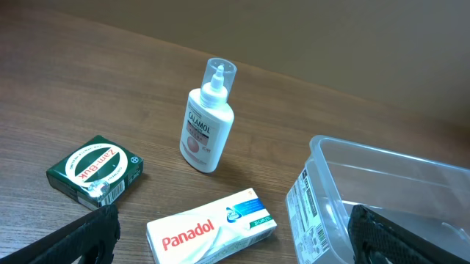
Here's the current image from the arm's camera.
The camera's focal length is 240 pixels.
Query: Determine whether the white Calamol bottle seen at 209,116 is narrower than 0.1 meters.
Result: yes
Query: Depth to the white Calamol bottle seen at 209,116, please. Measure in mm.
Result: 249 millimeters
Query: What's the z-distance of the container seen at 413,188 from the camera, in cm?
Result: 29.5 centimeters
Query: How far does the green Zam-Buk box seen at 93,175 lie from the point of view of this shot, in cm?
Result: 23.0 centimeters
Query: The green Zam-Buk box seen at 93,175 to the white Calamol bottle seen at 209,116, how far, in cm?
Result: 12.7 centimeters
